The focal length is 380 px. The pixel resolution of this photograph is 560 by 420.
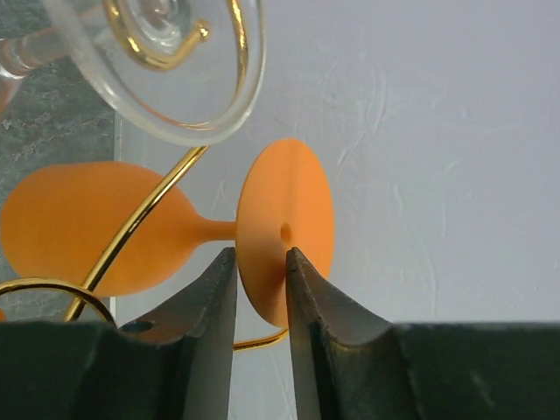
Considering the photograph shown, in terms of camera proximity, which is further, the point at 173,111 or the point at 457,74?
the point at 173,111

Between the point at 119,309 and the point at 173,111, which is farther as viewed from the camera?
the point at 119,309

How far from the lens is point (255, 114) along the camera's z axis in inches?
16.96

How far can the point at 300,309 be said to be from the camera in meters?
0.095

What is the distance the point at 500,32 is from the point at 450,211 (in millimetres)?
154

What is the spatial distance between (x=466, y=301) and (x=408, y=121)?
168 mm

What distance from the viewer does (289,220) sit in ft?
0.484

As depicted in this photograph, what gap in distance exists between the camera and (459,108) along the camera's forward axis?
0.335 meters

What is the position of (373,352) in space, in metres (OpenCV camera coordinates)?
(0.010, 0.016, 0.042)

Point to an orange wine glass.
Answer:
(97, 230)

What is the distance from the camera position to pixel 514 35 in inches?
12.46

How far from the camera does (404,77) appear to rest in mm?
357

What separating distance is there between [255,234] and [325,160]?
274mm

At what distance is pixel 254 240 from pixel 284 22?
358 mm

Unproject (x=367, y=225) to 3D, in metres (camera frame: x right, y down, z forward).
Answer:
(0.084, 0.015, 0.371)

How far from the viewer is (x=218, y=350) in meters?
0.092

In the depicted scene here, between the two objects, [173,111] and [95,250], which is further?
[173,111]

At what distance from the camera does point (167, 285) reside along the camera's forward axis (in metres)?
0.478
